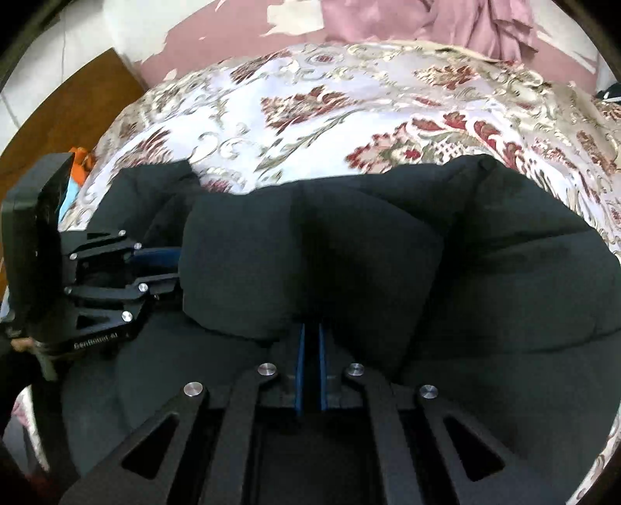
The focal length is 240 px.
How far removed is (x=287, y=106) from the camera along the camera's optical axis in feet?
1.099

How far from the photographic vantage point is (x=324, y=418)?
2.40 inches

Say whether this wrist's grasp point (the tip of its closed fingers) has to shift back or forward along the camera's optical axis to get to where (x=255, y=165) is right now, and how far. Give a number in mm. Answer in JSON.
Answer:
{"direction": "forward", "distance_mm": 151}

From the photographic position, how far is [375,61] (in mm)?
366

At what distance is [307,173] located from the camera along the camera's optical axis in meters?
0.193

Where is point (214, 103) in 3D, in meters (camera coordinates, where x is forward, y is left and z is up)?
(0.347, 0.186, 0.296)

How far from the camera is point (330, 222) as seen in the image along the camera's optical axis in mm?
107

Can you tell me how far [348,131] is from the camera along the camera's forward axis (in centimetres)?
19.5

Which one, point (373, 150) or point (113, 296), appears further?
point (373, 150)

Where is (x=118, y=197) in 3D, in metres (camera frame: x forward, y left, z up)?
(0.210, 0.240, 0.078)

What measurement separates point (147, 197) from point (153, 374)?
197 mm

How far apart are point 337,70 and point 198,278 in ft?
1.546

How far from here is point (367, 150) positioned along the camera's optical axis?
0.169m

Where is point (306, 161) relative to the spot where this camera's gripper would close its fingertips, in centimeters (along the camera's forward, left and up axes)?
(7.5, 0.8, 12.7)

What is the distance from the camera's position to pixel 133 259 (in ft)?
0.484

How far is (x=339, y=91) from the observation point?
33.8 cm

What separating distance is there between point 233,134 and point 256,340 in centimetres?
30.1

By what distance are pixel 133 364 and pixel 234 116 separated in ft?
1.175

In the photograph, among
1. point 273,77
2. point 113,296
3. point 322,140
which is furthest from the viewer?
point 273,77

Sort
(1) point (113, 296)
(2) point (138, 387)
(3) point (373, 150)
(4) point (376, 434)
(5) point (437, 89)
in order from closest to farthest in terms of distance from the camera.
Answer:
(4) point (376, 434)
(2) point (138, 387)
(1) point (113, 296)
(3) point (373, 150)
(5) point (437, 89)

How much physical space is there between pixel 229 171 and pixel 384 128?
7.68 inches

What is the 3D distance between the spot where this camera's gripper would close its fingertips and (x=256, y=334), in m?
0.034

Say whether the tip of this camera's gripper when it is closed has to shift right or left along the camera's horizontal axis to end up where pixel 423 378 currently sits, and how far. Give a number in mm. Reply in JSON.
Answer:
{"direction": "right", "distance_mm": 44}

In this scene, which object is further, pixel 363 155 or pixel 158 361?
pixel 363 155

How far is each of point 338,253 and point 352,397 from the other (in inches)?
2.41

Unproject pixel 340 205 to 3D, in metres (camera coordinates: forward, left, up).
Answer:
(0.107, -0.012, 0.026)

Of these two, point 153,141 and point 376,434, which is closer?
point 376,434
